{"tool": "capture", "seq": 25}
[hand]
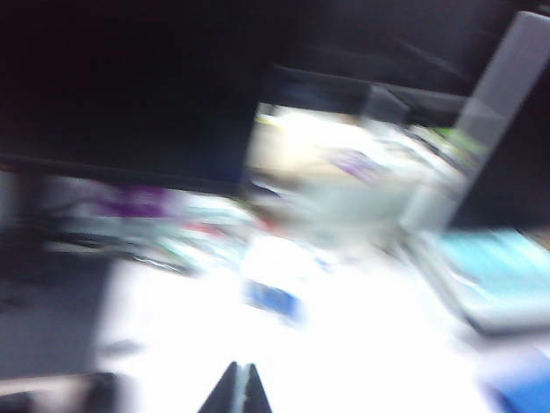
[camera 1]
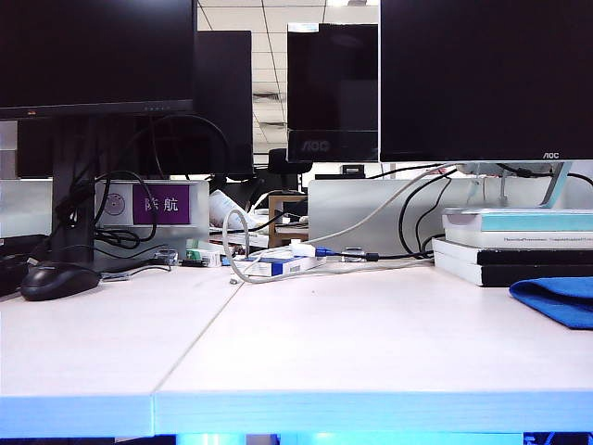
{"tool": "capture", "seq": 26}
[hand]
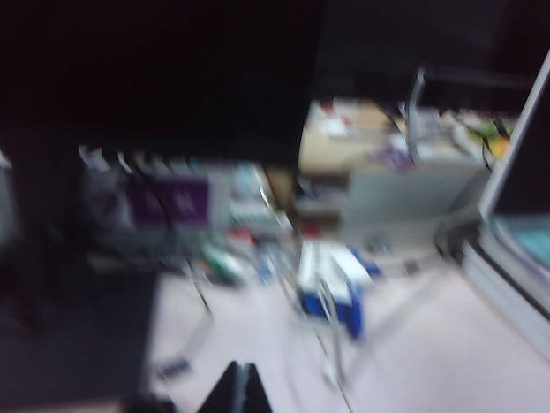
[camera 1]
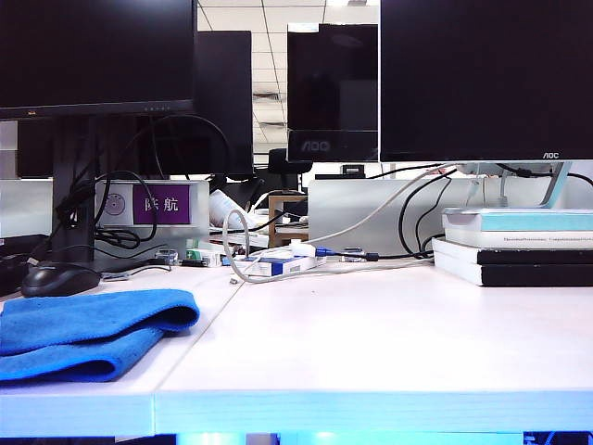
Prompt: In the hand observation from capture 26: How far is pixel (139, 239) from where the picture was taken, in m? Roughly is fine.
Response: 0.61 meters

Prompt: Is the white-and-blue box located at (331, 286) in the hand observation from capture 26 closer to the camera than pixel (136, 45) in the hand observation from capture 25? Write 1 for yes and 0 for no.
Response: 0

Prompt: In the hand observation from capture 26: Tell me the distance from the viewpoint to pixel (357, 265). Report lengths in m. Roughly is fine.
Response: 0.65 meters

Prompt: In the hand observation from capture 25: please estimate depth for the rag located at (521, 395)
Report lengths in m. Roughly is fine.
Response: 0.63 meters

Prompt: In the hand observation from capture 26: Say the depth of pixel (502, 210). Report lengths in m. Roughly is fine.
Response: 0.54 meters

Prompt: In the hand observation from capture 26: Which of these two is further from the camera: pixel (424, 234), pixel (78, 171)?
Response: pixel (424, 234)

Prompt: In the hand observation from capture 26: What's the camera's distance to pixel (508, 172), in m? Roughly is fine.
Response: 0.51 meters

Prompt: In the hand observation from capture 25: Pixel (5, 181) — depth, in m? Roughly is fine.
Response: 0.51 meters

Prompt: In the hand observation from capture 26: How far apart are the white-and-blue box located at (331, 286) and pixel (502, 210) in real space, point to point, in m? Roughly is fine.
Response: 0.26 meters

